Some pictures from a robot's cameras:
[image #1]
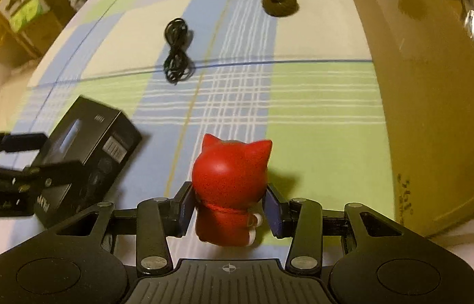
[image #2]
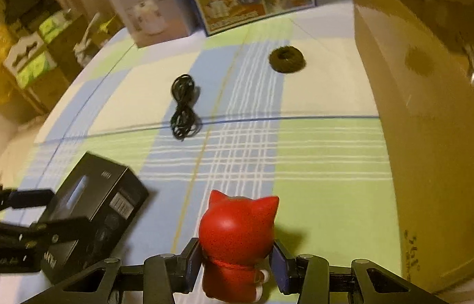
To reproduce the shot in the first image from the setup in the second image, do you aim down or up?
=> down
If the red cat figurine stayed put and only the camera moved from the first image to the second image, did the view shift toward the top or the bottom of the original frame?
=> the top
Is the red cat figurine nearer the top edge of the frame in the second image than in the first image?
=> no
